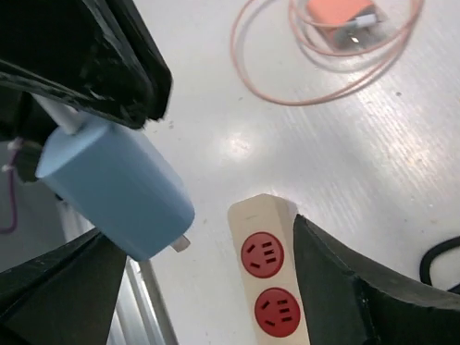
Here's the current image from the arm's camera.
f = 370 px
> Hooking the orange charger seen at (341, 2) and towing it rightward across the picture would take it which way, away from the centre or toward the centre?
Away from the centre.
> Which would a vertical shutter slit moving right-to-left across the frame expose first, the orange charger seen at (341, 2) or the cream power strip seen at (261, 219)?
The orange charger.
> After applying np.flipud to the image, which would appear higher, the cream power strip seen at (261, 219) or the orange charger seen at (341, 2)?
The cream power strip.
